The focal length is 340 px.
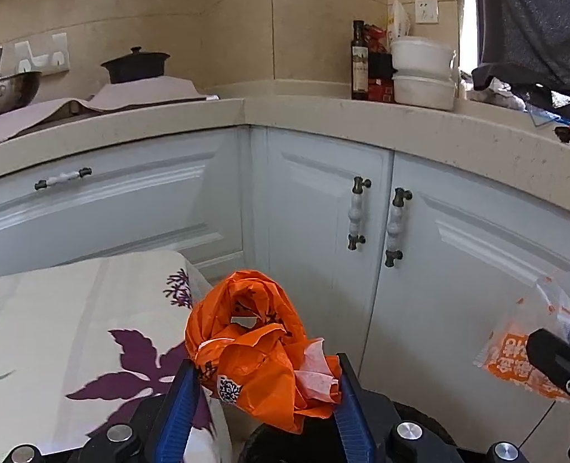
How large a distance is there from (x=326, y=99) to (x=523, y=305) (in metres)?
0.441

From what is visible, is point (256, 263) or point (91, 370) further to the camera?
point (256, 263)

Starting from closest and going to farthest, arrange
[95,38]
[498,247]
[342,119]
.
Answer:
[498,247] < [342,119] < [95,38]

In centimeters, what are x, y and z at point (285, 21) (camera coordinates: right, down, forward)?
(1.1, -55.8, 77.5)

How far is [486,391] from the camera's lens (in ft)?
1.233

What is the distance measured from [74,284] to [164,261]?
0.113 metres

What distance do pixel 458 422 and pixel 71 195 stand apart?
79.8 cm

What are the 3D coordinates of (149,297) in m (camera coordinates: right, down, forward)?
(-0.135, 0.063, 0.314)

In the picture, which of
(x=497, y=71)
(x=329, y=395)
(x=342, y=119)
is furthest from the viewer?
(x=497, y=71)

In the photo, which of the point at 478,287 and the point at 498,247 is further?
the point at 478,287

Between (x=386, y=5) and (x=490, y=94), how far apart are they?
18.58 inches

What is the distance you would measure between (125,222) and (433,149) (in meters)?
0.586

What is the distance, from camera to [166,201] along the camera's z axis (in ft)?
2.296

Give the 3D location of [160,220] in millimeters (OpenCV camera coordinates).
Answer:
(-267, -28, 706)

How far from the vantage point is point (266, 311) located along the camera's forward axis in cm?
10.9

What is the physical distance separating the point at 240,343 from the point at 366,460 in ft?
0.168

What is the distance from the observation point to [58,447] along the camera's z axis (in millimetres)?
149

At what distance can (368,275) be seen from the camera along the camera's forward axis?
55.2cm

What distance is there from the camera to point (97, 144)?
1.840 ft

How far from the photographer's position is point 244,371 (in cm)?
9.6

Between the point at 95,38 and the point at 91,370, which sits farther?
the point at 95,38

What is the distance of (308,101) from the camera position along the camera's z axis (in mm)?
540

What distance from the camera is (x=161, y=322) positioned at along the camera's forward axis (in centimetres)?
27.9
